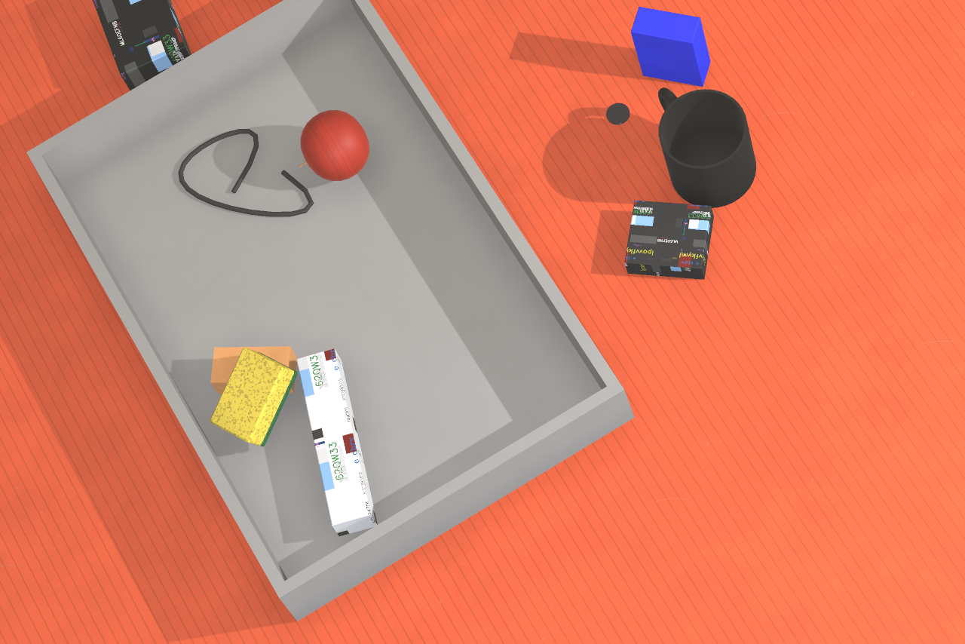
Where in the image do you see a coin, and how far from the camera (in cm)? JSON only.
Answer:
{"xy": [617, 114], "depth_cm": 316.8}

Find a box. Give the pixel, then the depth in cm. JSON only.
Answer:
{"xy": [336, 443], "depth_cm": 303.5}

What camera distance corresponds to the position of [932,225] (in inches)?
120.14

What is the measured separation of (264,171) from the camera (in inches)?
126.70

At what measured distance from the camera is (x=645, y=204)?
3090 mm

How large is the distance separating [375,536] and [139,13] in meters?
0.70

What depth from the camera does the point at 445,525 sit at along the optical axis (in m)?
3.00

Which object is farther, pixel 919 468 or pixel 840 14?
pixel 840 14

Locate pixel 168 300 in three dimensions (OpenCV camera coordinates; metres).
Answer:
(-0.336, -0.023, 3.176)

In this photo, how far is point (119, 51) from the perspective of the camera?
3.26m

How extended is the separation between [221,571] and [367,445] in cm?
19.8

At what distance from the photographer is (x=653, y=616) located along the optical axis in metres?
2.94

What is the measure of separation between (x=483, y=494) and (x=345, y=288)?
0.978ft

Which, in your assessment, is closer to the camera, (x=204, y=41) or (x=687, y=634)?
(x=687, y=634)

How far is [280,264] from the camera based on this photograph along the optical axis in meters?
3.17

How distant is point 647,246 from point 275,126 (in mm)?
452

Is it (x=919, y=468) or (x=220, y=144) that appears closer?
(x=919, y=468)

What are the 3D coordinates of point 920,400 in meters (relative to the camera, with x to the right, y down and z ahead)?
(0.439, 0.078, 2.978)

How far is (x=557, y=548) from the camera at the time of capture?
2985mm
